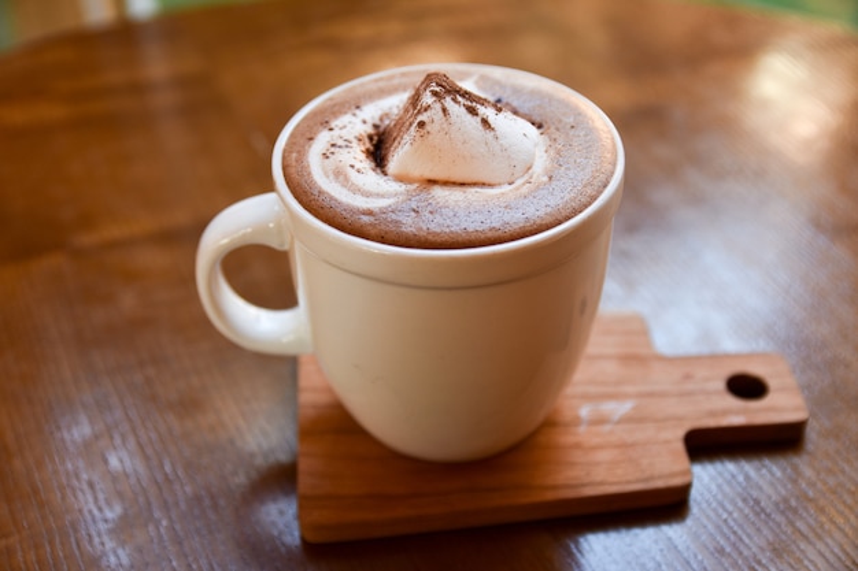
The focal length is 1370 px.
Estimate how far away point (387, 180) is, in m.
0.352
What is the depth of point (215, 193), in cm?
48.5
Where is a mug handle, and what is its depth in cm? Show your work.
Location: (225, 297)
Opposite edges: (233, 204), (263, 352)
Size in pixels = sqrt((263 - 233)^2 + (352 - 204)^2) = 151 px
Physical size: about 4.2 cm
Distance = focal length * physical size / size in pixels = 1370 * 4.2 / 151 = 38.1 cm
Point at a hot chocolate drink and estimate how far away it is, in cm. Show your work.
Location: (450, 155)
Opposite edges: (283, 160), (617, 152)
Size in pixels = sqrt((617 - 283)^2 + (160 - 152)^2) = 334 px
Physical size: about 8.7 cm
Distance = focal length * physical size / size in pixels = 1370 * 8.7 / 334 = 35.7 cm
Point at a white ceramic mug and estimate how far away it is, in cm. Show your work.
Location: (422, 318)
Opposite edges: (200, 281), (583, 347)
Size in pixels = sqrt((583 - 200)^2 + (347 - 281)^2) = 389 px
Physical size: about 9.9 cm
Distance = focal length * physical size / size in pixels = 1370 * 9.9 / 389 = 34.9 cm
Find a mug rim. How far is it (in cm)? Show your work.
Location: (442, 251)
Opposite edges: (272, 174), (620, 188)
Size in pixels = sqrt((620 - 272)^2 + (188 - 174)^2) = 348 px
Physical size: about 8.5 cm
Distance = focal length * physical size / size in pixels = 1370 * 8.5 / 348 = 33.5 cm
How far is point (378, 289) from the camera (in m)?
0.335
